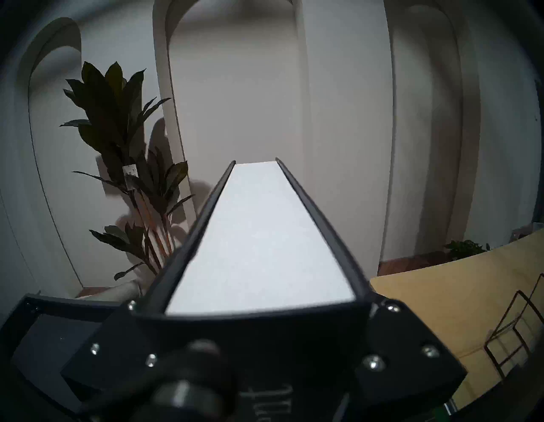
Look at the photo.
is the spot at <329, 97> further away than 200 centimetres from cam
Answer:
Nope.
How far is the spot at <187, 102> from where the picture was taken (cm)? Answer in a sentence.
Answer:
Its depth is about 121.6 centimetres.
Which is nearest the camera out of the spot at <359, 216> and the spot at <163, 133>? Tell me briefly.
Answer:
the spot at <163, 133>
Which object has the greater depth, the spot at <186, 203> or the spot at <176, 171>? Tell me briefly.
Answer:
Farther: the spot at <186, 203>
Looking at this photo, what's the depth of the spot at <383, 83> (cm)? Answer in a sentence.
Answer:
I'd estimate 104.9 centimetres.
